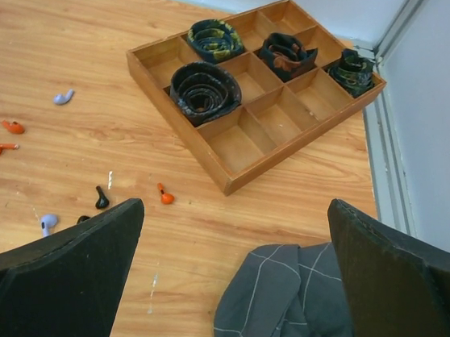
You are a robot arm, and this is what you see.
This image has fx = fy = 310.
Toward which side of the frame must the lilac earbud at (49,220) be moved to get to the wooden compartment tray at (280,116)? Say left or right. Right.
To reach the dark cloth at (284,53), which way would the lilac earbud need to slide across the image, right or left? Right.
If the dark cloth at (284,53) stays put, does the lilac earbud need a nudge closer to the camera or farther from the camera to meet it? Farther.
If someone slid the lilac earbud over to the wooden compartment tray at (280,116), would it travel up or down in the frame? Up.
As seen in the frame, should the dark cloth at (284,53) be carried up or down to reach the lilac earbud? Down.
